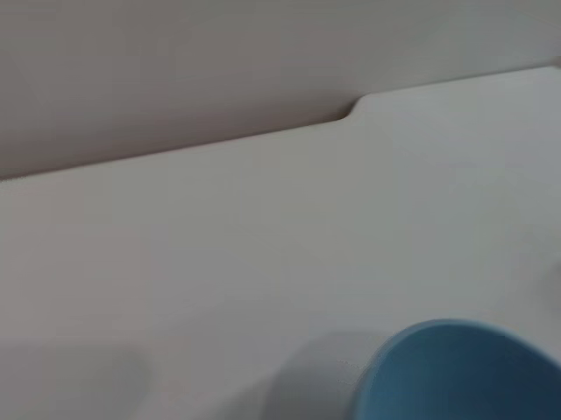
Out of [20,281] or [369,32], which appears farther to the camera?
[369,32]

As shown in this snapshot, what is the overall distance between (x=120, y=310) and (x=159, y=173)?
4.22 inches

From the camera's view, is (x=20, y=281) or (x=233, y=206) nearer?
(x=20, y=281)

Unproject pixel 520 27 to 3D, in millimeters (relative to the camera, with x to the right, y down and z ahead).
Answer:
(252, -190, 553)

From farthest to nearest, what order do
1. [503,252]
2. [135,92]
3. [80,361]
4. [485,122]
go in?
1. [485,122]
2. [503,252]
3. [135,92]
4. [80,361]

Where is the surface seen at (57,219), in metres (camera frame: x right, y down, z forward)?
(-0.125, 0.004, 0.309)

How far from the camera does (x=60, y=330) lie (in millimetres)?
268

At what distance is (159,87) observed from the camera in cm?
34.6

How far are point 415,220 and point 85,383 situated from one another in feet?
0.878

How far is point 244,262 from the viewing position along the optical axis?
1.095ft

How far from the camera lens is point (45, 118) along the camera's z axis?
1.044ft

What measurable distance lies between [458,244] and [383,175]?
8.1 cm

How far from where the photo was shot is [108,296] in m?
0.289

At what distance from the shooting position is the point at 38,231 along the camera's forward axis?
30.0 cm

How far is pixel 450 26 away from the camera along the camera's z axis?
47.5 cm

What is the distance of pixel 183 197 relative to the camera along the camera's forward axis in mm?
352

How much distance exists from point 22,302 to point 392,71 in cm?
36.1

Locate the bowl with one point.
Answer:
[456,372]
